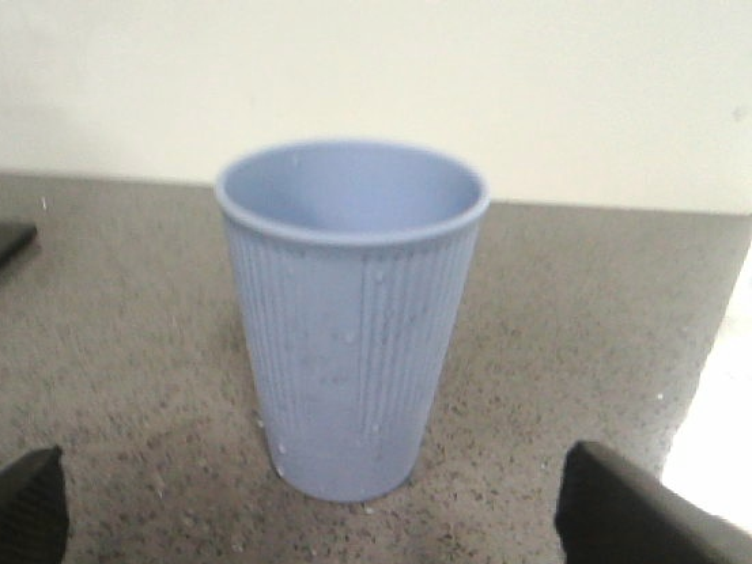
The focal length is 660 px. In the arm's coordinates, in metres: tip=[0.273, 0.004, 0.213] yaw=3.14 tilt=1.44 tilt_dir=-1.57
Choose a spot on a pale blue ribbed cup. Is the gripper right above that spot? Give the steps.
Pale blue ribbed cup: at (358, 272)
Going straight down, the gripper lands: below the picture
Offset right in the picture: about 0.011 m
Offset up in the picture: about 0.068 m
Picture right, in the arm's axes = (cos(yaw), sin(yaw)) = (cos(3.14), sin(3.14)) = (-1.000, 0.002)
Picture up, in the arm's axes = (-sin(yaw), cos(yaw)) = (-0.002, -1.000)
Move = offset right * picture right + offset up * picture up = 0.011 * (-1.000, 0.002) + 0.068 * (-0.002, -1.000) = (-0.011, -0.068) m
Goal = tip + move = (0.273, 0.004) + (-0.011, -0.068) = (0.262, -0.064) m
Length of the move = sqrt((-0.011)^2 + (-0.068)^2) = 0.069 m
Lined up (within 0.02 m)? 0.069 >= 0.02, so no
